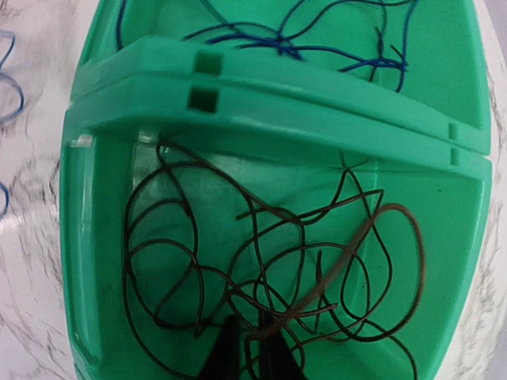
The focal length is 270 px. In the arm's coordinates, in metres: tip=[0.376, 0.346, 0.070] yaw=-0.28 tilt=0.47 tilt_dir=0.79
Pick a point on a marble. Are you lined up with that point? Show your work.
Marble: at (50, 28)
Spot straight below the gripper: (227, 279)
Gap right in the image ~ -0.106 m
Gap up in the image ~ 0.147 m
Image right, in the arm's axes = (cos(yaw), sin(yaw)) = (cos(-0.28), sin(-0.28)) = (0.961, -0.276)
Image up, in the arm's axes = (-sin(yaw), cos(yaw)) = (0.276, 0.961)
Move = gap right * image right + gap up * image up = -0.106 * (0.961, -0.276) + 0.147 * (0.276, 0.961) = (-0.061, 0.171) m
Target = tip + move = (0.376, 0.346) + (-0.061, 0.171) = (0.315, 0.517) m
Length of the move = sqrt((-0.061)**2 + 0.171**2) = 0.182 m
Lined up (within 0.02 m)? 0.182 >= 0.02, so no
